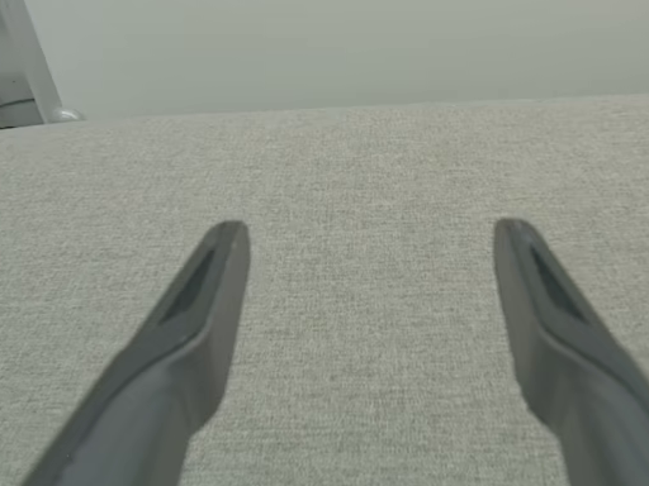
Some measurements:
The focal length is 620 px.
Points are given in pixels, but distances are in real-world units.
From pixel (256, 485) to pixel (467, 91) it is 50.2 cm.
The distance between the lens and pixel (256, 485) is 18.7 cm.
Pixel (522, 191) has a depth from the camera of 28.5 cm.
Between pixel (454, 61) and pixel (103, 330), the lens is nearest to pixel (103, 330).
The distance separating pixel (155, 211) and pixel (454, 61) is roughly 39.1 cm.
